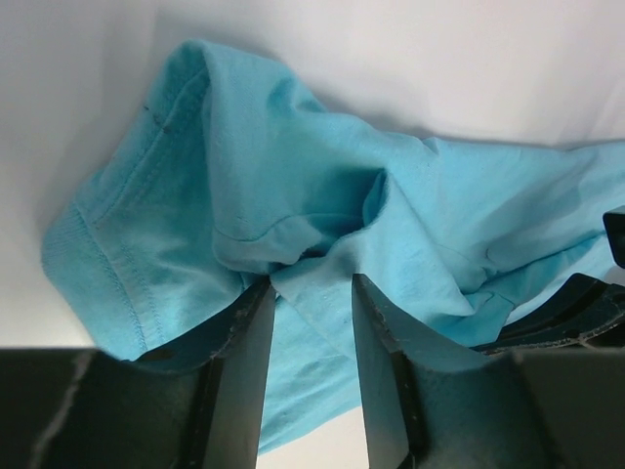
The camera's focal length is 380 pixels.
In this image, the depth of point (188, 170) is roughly 0.11 metres.
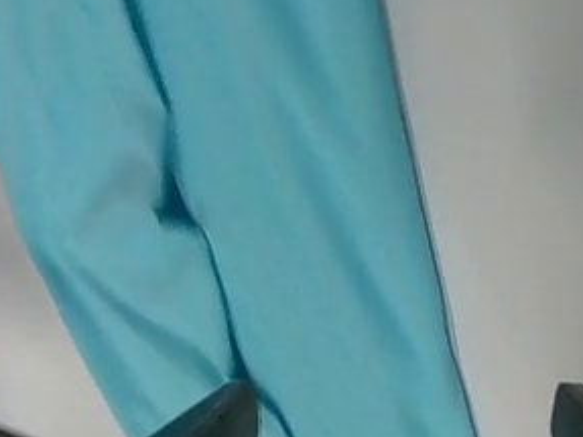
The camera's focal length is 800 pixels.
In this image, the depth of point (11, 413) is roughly 0.52 metres.
